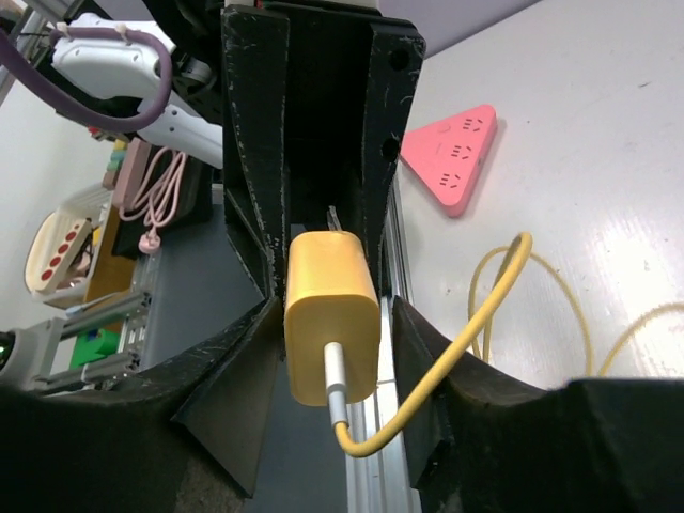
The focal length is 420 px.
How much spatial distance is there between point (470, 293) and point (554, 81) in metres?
0.299

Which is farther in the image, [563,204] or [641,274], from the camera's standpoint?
[563,204]

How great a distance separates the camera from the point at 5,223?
162.0 centimetres

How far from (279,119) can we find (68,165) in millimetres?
2042

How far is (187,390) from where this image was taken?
70 millimetres

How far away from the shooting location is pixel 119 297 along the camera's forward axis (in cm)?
85.4

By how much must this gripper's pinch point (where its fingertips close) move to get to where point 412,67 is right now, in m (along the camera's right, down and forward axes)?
(0.028, -0.086, 0.004)

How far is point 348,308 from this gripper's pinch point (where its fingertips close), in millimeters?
32

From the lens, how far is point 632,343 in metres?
0.379

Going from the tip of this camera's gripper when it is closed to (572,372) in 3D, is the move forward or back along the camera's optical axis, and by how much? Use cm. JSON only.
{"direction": "forward", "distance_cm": 24.6}

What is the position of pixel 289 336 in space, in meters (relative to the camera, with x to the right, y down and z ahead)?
(-0.018, 0.024, 0.121)

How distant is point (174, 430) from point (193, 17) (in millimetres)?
205

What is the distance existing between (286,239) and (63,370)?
98.3 centimetres

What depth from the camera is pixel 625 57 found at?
0.498 meters

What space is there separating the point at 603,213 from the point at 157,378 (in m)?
0.475

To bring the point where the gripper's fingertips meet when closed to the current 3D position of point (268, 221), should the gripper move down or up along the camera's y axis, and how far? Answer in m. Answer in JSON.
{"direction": "up", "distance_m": 0.030}

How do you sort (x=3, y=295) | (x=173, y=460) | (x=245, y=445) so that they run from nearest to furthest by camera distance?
(x=173, y=460) < (x=245, y=445) < (x=3, y=295)

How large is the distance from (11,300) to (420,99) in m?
1.483

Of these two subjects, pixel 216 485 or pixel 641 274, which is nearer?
pixel 216 485

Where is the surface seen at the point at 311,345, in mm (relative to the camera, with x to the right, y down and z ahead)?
(-11, 27, 122)

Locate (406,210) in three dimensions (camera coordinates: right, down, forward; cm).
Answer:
(7.7, -6.0, 57.6)

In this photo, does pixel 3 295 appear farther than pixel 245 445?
Yes

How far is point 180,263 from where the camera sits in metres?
0.798

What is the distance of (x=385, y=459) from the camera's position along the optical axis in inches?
17.79

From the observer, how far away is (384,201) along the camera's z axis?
0.540 ft

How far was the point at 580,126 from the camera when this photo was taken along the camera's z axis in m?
0.492

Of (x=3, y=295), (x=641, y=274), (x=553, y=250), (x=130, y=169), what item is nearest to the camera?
(x=641, y=274)
